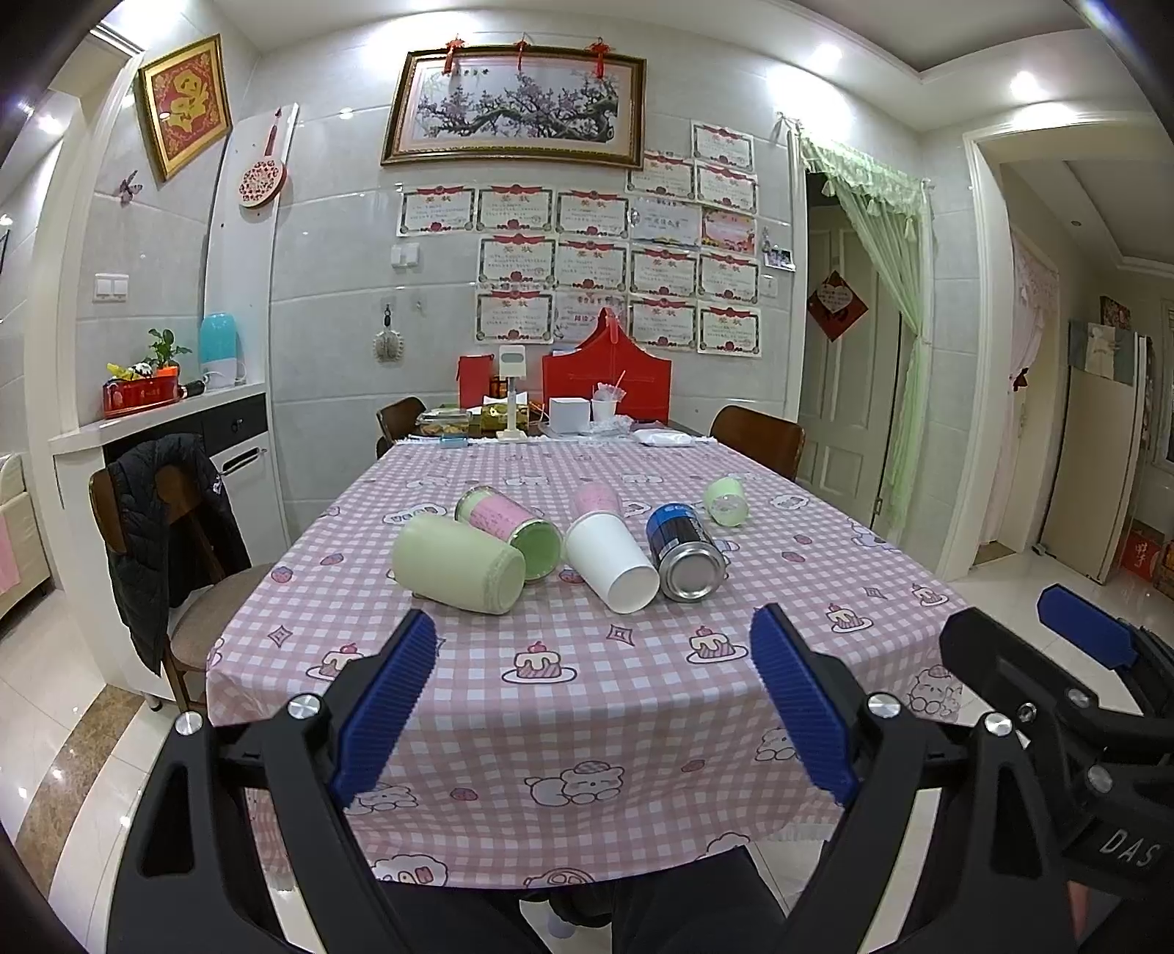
Q: If you stood beside the camera facing the same way as the lens, which side is the doorway seen at [850, 392] on, left or right?
A: right
Q: In which direction, rightward or leftward from the camera, would a sideways sweep of the pink cup seen at [593, 498] bring it into contact with the doorway seen at [850, 392]?
A: rightward
Q: Would it be accurate to say the blue can seen at [687, 558] is farther from the camera than the doorway seen at [850, 392]?
A: no
